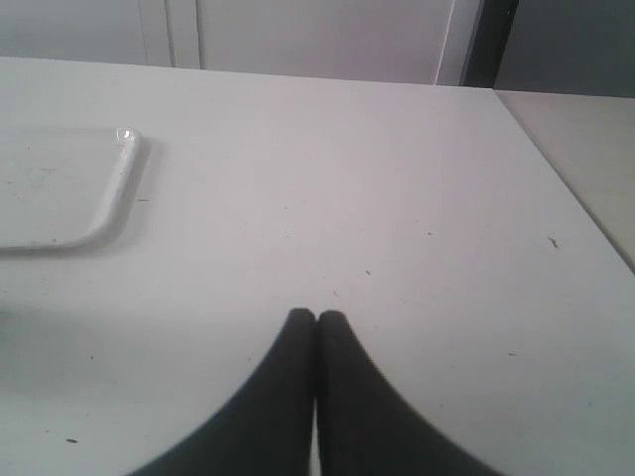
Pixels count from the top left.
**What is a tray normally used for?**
Holding or carrying things

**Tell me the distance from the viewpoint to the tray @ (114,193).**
About 0.427 meters.

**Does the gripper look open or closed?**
It looks closed

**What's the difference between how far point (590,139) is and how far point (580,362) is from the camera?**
About 0.276 meters.

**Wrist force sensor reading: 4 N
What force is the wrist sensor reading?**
4 N

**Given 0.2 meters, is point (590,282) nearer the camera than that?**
No.

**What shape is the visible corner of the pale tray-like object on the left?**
The corner is rounded.

